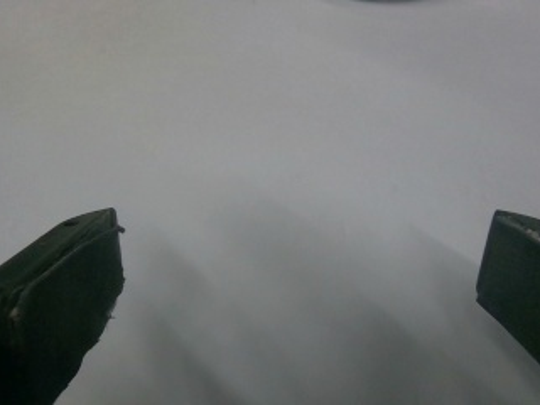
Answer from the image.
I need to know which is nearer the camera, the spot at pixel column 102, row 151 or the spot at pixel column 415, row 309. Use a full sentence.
Of the spot at pixel column 102, row 151 and the spot at pixel column 415, row 309, the shallower in depth is the spot at pixel column 415, row 309.
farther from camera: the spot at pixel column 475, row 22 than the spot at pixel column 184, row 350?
Yes
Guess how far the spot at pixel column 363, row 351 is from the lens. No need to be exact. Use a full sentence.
The camera's distance to the spot at pixel column 363, row 351 comes out to 112 millimeters.
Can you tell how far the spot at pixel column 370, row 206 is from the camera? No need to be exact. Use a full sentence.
The spot at pixel column 370, row 206 has a depth from the camera of 145 millimeters.
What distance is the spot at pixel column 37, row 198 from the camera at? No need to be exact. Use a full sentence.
The distance from the camera to the spot at pixel column 37, row 198 is 150 millimeters.
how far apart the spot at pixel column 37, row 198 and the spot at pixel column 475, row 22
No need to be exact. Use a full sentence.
The 3D distance between the spot at pixel column 37, row 198 and the spot at pixel column 475, row 22 comes to 259 millimeters.
